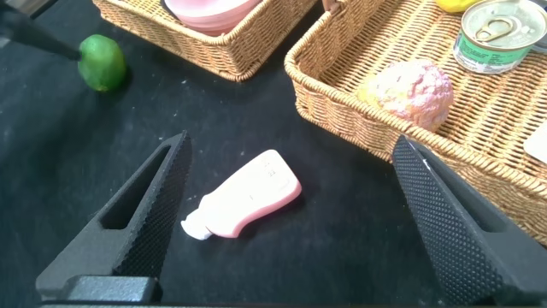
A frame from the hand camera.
<question>What is the maximum extent of the pink squeeze bottle (centimetres)? Leave out the unit.</question>
<answer>11.1</answer>
<question>Would you mind estimating how wide the pink squeeze bottle is (centimetres)? Leave out the unit.</question>
<answer>4.5</answer>
<question>What's farther from the viewpoint: the green lemon-shaped fruit or the pink squeeze bottle?</question>
<answer>green lemon-shaped fruit</answer>
